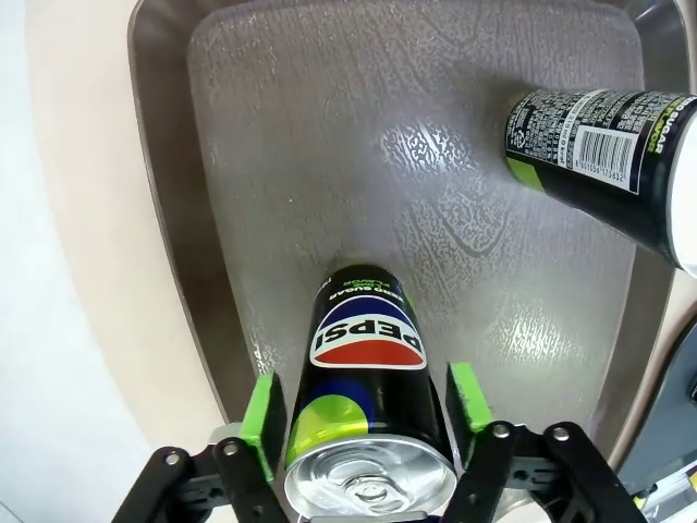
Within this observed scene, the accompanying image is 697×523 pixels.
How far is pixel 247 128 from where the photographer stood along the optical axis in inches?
6.71

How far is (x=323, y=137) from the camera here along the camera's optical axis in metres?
0.175

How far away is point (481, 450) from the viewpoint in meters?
0.086

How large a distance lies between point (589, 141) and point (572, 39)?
0.333 feet

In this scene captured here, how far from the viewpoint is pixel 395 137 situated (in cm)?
17.6

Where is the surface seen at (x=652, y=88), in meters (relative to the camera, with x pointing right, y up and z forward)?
(0.175, 0.114, 0.164)

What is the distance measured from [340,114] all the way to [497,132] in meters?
0.077

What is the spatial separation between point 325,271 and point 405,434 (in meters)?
0.120

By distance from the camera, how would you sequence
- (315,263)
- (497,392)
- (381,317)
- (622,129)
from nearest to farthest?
(622,129) → (381,317) → (315,263) → (497,392)

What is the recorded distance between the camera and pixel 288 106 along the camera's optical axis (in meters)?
0.167

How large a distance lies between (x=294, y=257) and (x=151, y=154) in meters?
0.088

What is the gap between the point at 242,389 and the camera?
0.225 metres

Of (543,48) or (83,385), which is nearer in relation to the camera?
(543,48)

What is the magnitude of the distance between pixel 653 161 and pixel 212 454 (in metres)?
0.137

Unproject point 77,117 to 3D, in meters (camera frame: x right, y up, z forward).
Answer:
(-0.147, 0.087, 0.158)

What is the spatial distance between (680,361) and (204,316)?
0.376 m

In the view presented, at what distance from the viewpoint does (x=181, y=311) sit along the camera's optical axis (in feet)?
0.692

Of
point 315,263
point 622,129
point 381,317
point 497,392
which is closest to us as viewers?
point 622,129

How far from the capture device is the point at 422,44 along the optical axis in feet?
0.516

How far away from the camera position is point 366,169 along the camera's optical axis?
0.598 ft

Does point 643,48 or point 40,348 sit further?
point 40,348

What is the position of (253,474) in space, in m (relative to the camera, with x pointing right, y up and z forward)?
(-0.024, -0.045, 0.083)

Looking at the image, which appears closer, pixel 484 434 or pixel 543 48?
pixel 484 434
